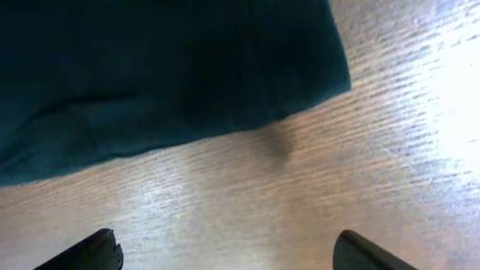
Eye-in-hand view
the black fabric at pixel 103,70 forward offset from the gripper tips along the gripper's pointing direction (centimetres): 4
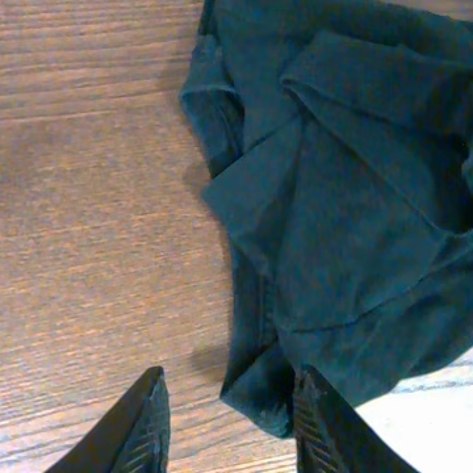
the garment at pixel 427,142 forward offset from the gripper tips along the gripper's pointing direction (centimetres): 14
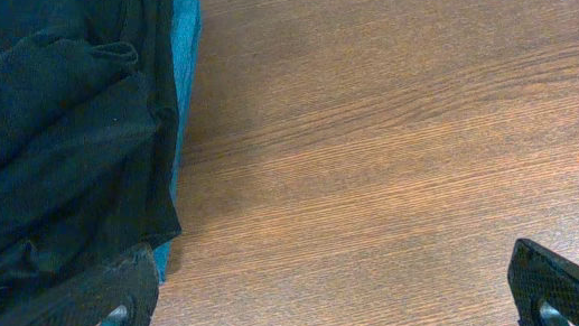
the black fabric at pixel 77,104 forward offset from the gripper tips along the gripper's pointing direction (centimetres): 14
